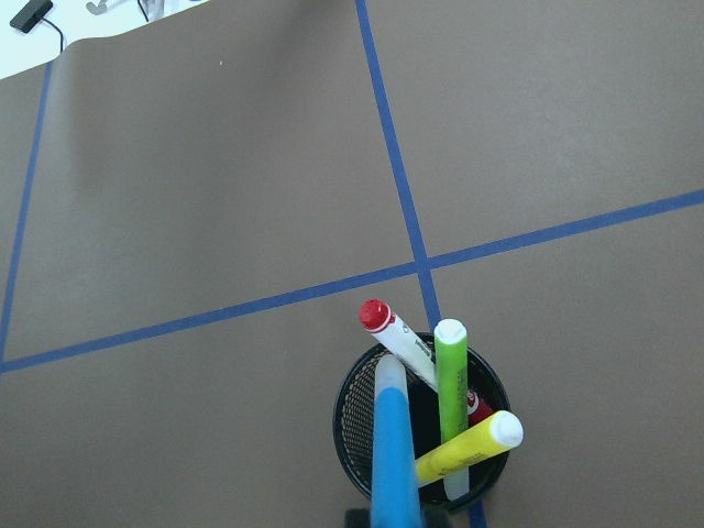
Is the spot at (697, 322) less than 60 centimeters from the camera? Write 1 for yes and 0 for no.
1

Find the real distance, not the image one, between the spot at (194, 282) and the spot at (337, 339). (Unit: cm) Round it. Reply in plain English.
A string stretched from the spot at (194, 282) to the spot at (337, 339) would measure 15 centimeters.

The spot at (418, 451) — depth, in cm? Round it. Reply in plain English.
The depth of the spot at (418, 451) is 33 centimeters.

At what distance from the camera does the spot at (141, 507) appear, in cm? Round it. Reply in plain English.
From the viewpoint of this photo, the spot at (141, 507) is 38 centimeters away.

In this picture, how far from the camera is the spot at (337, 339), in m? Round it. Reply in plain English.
From the viewpoint of this photo, the spot at (337, 339) is 0.39 meters away.

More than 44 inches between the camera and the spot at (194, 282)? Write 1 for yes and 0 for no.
0

